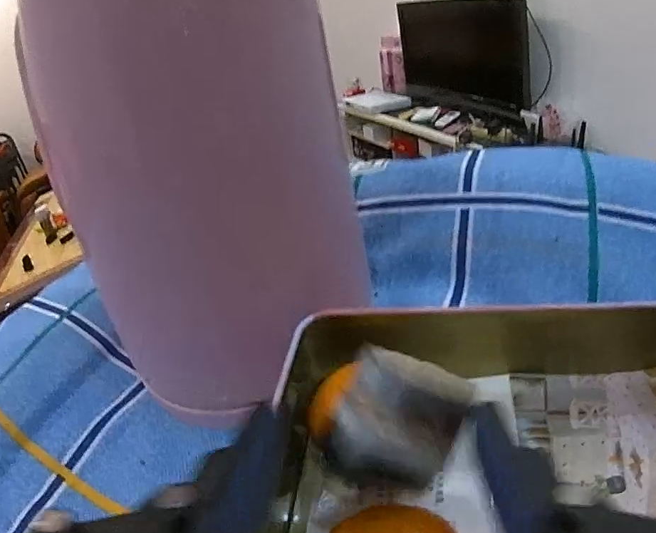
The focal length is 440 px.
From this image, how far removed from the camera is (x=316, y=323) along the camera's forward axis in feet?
0.558

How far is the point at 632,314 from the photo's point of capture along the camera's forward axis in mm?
147

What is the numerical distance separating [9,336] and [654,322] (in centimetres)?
36.9

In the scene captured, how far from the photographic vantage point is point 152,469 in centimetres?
17.5

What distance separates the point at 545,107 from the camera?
1452 millimetres

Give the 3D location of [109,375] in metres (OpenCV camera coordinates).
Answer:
(-0.130, 0.061, 0.227)

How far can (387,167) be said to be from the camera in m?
0.299

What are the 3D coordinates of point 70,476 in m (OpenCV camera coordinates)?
(-0.133, 0.100, 0.173)

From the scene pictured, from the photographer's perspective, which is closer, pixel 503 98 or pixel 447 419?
pixel 447 419

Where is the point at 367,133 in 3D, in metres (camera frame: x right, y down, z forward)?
(0.193, -0.696, 2.204)

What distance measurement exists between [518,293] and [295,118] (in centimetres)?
15.2

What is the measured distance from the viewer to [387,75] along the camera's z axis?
2229mm

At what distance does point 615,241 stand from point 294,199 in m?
0.178

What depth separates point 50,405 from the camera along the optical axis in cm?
20.1

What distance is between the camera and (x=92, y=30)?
0.360ft

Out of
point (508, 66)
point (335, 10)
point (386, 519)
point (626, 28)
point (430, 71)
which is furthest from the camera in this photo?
point (335, 10)

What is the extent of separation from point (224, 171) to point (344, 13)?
2972 millimetres

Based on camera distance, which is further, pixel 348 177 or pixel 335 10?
pixel 335 10

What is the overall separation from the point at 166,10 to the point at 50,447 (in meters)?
0.209

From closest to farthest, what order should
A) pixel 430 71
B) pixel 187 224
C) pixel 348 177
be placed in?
pixel 187 224
pixel 348 177
pixel 430 71

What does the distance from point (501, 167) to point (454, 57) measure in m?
1.701

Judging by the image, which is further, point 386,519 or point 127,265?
point 127,265

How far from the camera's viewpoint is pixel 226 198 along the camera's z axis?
5.82 inches
